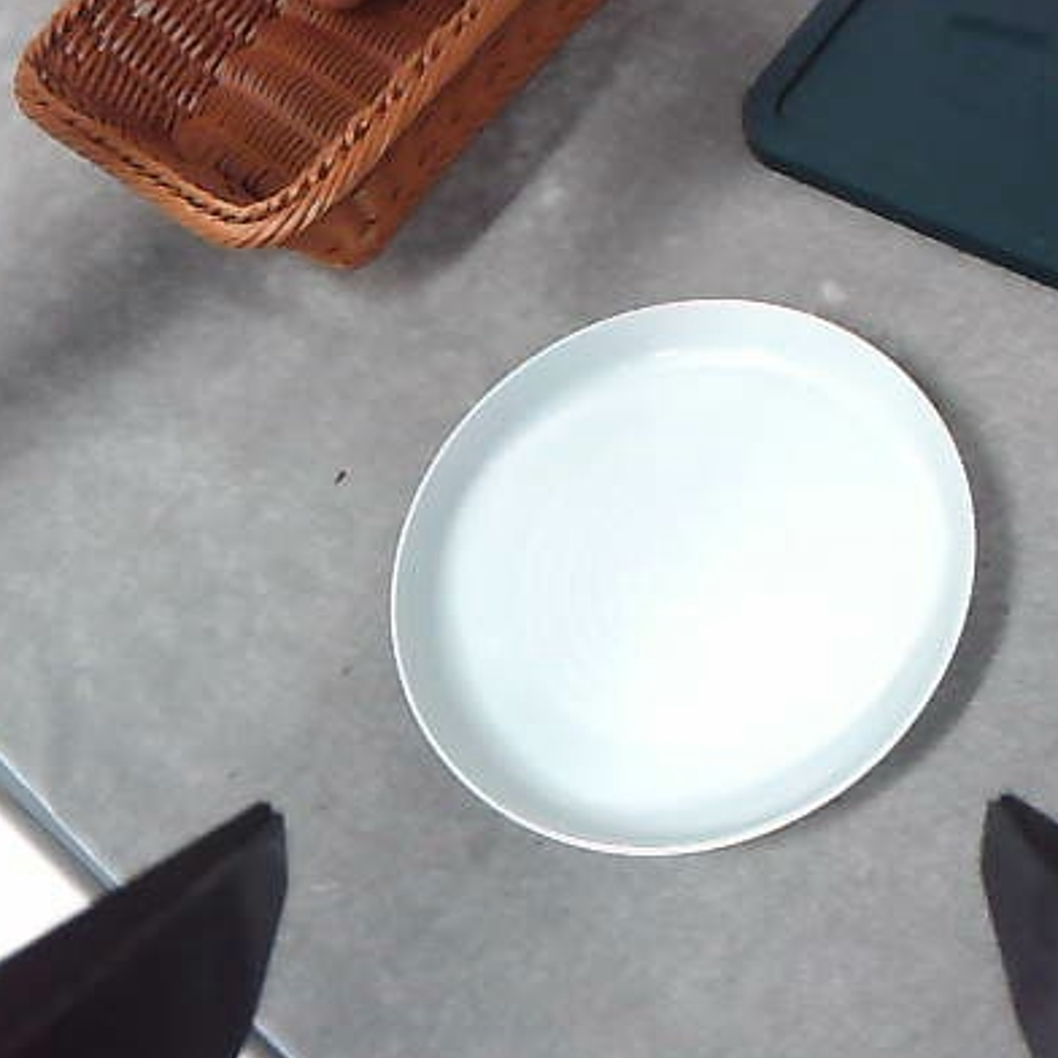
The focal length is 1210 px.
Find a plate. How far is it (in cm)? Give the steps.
Location: (684, 573)
Opposite edges: (415, 712), (953, 442)
Size in pixels = √((953 - 415)² + (712 - 442)²) = 602 px
Actual size ≈ 18.4 cm
Distance = focal length · actual size / size in pixels = 1210 · 18.4 / 602 = 37.0 cm
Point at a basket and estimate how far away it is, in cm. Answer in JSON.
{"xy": [330, 52], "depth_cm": 53.3}
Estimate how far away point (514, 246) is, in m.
0.47
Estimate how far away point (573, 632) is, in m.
0.39
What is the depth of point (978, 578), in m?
0.36
